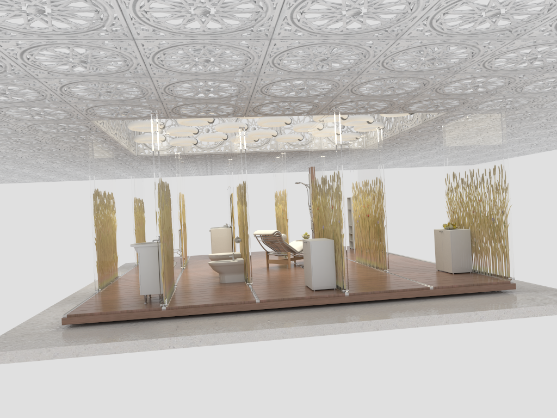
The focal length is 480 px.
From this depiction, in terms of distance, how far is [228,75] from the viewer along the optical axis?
5.58 meters

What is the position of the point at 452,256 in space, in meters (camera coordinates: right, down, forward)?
(2.89, 0.79, 8.00)

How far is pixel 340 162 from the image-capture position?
22.3 feet

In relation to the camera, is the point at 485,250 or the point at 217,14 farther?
the point at 485,250

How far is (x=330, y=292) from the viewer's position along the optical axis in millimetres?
6909

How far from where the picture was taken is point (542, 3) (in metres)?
3.98

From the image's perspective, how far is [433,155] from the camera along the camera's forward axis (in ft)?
53.3

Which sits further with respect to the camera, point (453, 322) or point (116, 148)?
point (116, 148)

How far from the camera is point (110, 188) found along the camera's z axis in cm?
923

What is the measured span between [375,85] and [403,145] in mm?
7035

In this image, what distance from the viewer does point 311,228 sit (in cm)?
1385

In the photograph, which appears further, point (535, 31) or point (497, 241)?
point (497, 241)

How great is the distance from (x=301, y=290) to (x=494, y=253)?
3.03m

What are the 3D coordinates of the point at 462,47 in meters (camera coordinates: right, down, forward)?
(1.90, -1.67, 4.98)

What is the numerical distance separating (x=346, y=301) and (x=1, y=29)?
5.03 meters

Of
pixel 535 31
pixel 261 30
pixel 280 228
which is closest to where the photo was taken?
pixel 261 30

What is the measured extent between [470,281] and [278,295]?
2.92m

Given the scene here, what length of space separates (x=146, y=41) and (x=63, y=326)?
12.9 ft

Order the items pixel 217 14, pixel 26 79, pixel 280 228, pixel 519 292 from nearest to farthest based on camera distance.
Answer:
pixel 217 14 → pixel 26 79 → pixel 519 292 → pixel 280 228

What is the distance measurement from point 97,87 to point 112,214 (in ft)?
13.0

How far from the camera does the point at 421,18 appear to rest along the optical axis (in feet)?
13.7

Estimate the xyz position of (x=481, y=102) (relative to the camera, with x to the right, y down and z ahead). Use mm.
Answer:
(3298, -1735, 7830)

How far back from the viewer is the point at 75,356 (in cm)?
530
